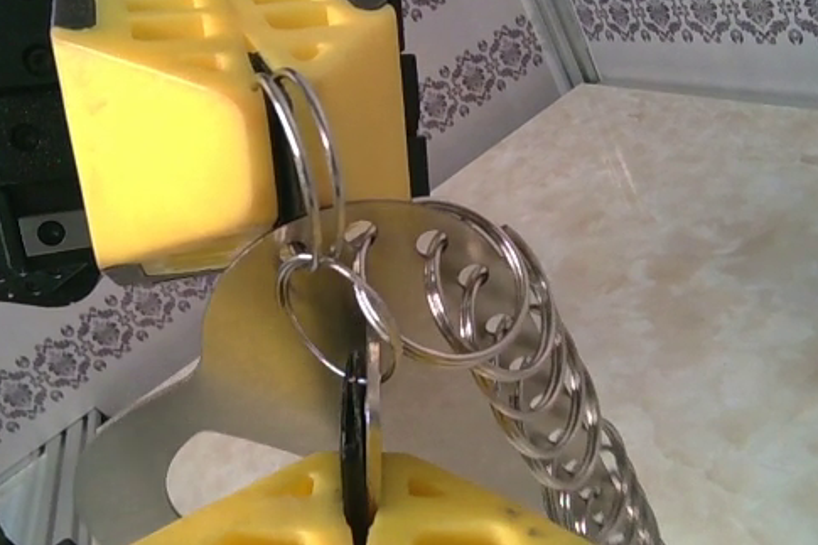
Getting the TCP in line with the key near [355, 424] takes 0.0 inches to the left and 0.7 inches up.
